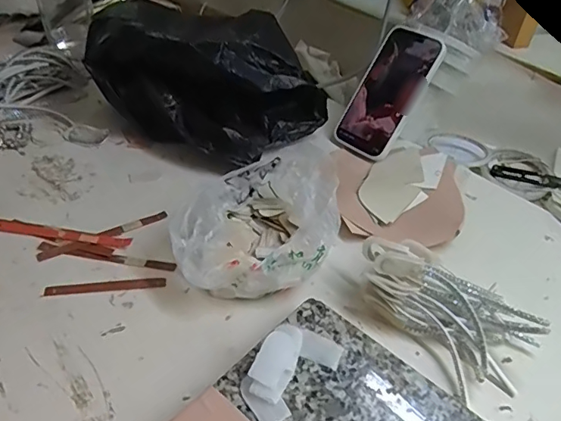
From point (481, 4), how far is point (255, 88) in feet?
1.02

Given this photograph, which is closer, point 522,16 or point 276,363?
point 276,363

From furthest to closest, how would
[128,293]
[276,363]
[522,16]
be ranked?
[522,16]
[128,293]
[276,363]

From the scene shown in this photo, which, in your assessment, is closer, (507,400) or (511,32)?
(507,400)

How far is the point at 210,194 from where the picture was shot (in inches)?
20.48

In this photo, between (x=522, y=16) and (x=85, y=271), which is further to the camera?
(x=522, y=16)

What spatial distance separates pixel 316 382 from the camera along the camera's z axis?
0.39 m

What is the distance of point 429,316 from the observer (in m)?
0.45

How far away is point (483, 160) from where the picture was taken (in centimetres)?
67.2

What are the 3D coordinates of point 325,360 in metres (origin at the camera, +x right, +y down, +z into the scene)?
(0.036, 0.120, 0.402)

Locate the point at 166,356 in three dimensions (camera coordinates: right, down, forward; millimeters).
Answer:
(-97, 124, 426)

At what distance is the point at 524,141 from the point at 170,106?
48.1cm

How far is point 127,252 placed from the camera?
50.1 centimetres

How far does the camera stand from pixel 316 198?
48.7 centimetres

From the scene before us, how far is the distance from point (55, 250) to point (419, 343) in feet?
1.19

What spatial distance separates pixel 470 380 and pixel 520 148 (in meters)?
0.40

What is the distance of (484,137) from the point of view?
2.348 ft

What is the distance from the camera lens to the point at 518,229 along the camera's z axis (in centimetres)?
57.1

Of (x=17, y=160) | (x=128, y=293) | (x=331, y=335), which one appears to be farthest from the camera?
(x=17, y=160)

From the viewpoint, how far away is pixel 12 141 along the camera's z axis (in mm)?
625

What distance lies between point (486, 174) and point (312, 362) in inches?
15.69

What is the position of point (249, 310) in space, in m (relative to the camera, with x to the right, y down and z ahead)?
(-0.029, 0.093, 0.462)

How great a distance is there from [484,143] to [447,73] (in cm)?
13.2
